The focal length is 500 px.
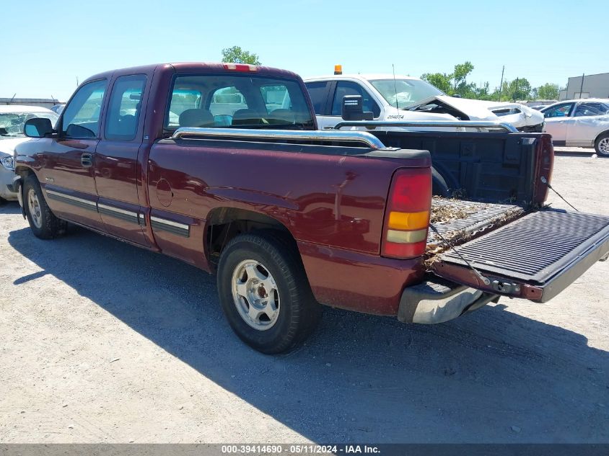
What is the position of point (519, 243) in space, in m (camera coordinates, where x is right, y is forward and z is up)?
(1.34, 3.08, -0.10)

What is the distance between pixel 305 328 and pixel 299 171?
105 centimetres

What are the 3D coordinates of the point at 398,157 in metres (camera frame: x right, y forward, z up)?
(0.49, 2.58, 0.37)

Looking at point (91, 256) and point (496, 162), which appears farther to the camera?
point (91, 256)

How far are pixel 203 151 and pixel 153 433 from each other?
184 centimetres

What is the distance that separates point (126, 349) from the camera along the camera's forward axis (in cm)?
358

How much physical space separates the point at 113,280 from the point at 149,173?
1.49m

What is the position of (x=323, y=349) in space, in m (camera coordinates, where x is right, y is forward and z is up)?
(0.14, 3.56, -0.87)

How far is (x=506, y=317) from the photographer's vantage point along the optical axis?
402cm

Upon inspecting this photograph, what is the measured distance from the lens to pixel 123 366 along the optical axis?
337 centimetres

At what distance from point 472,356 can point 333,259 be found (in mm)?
1347

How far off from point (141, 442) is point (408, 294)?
1.62m

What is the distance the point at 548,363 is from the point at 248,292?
81.8 inches

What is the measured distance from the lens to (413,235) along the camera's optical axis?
8.65 ft

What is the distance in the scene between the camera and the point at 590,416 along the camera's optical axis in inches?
109

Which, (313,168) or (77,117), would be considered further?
(77,117)

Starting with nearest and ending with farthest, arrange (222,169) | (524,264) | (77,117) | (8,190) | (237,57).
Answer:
(524,264) < (222,169) < (77,117) < (8,190) < (237,57)

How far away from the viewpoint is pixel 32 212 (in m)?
6.35

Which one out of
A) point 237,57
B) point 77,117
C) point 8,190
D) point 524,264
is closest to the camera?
point 524,264

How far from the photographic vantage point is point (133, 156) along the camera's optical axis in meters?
4.09

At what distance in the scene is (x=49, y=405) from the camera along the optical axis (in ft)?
9.76

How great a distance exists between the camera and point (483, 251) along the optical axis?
114 inches

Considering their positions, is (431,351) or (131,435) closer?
(131,435)
